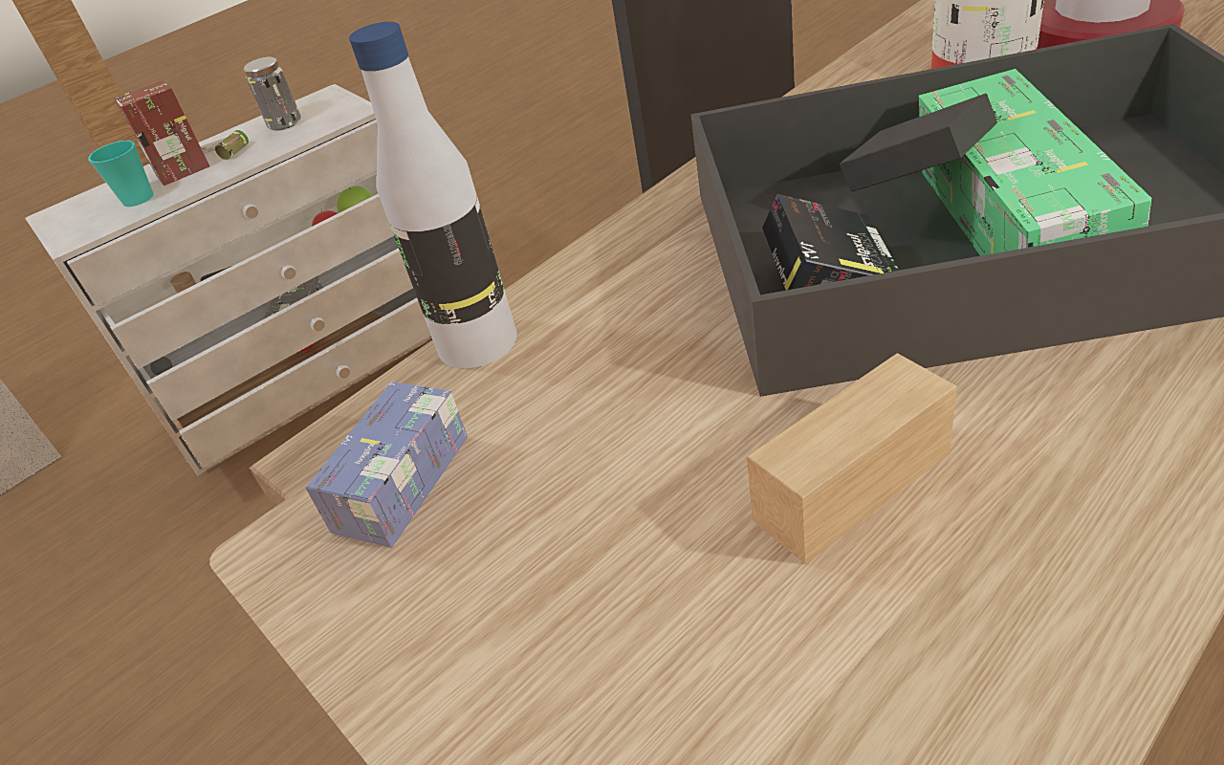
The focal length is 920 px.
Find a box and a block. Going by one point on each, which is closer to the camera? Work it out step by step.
Box: pixel (920, 143), depth: about 62.1 cm
Block: pixel (850, 455), depth: about 46.8 cm
Depths: 46.8 < 62.1
Closer to the camera: block
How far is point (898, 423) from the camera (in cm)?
47.9
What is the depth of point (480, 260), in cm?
61.6
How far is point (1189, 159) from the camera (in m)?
0.70
